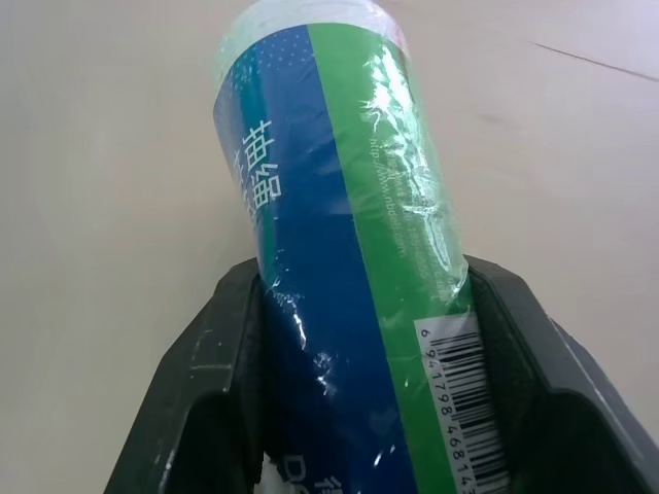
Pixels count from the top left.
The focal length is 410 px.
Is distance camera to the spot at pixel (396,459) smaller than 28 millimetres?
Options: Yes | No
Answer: No
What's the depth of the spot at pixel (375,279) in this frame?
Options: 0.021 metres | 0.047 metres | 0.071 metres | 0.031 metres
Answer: 0.071 metres
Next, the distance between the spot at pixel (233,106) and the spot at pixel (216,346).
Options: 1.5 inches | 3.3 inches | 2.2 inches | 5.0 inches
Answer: 2.2 inches
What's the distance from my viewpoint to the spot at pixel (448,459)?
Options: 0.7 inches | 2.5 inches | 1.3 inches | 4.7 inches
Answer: 2.5 inches
